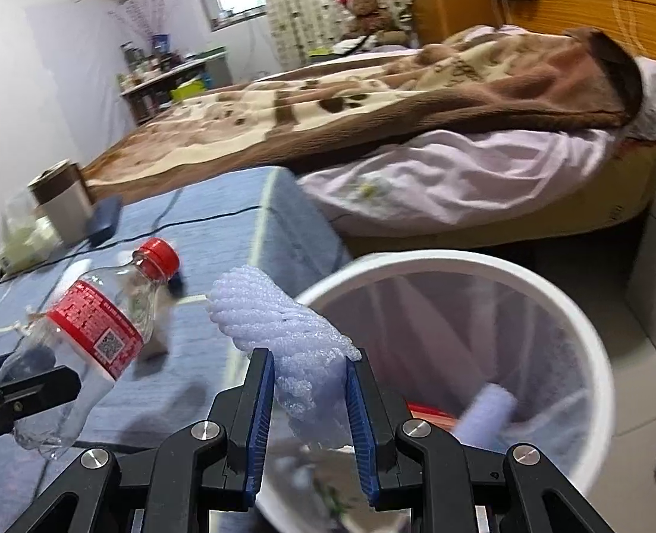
Q1. For this image, determine the depth of pixel (528, 214).
A1. The camera is 618 millimetres from pixel (528, 214).

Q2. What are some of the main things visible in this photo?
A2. A bed with a brown blanket, a plastic bottle, a round white bin, some white foam material, and black gripper jaws are in view.

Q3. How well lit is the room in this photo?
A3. The room is lit well enough to see its contents clearly, with darker shadow under the bed.

Q4. From the camera's point of view, is pixel (467, 59) or the white trash bin near (591, 352) farther away?
A4. Probably pixel (467, 59).

Q5. Could you estimate how far pixel (446, 252) is from the camera?
A5. 293 millimetres.

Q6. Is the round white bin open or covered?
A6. Open at the top

Q7. Pick the farther one: pixel (474, 201) or pixel (517, 451).
A7. That's pixel (474, 201).

